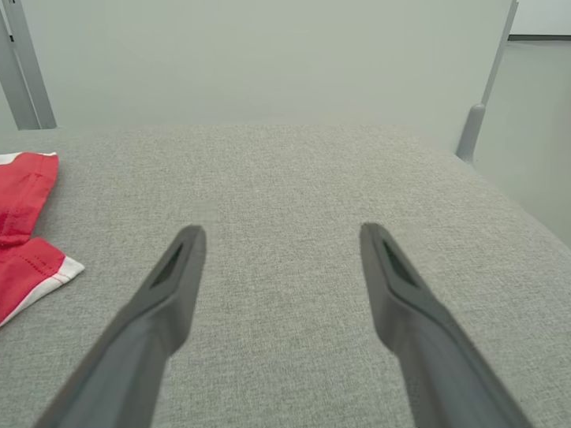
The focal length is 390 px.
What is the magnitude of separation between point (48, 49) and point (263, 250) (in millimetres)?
658

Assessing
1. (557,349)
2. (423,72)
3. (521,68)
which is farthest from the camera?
(521,68)

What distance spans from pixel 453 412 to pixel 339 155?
35.5 centimetres

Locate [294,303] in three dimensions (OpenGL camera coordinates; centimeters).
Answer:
(0.5, -5.4, -23.8)

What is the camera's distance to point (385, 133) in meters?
0.473

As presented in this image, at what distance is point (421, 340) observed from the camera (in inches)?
2.92

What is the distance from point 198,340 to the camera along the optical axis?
21.3 centimetres

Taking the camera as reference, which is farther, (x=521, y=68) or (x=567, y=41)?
(x=567, y=41)

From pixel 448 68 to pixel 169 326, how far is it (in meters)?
0.972

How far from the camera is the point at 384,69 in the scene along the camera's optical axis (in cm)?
85.7

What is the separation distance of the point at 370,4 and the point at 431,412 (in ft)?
2.774

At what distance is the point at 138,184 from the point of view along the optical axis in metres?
0.329

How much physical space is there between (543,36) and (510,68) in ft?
2.722

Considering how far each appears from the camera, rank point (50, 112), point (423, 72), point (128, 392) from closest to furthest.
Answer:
point (128, 392) → point (50, 112) → point (423, 72)

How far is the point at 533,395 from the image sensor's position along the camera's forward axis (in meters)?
0.207

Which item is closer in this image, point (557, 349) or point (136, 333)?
point (136, 333)

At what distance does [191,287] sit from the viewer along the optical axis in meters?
0.090

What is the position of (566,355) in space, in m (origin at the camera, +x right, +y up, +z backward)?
(0.161, -0.082, -0.228)

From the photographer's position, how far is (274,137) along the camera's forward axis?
0.437 m

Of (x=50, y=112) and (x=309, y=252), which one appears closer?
(x=309, y=252)

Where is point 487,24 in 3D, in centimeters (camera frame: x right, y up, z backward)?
(44.3, 41.9, -85.8)

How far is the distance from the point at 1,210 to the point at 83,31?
56.2cm

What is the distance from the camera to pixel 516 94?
247.1 cm
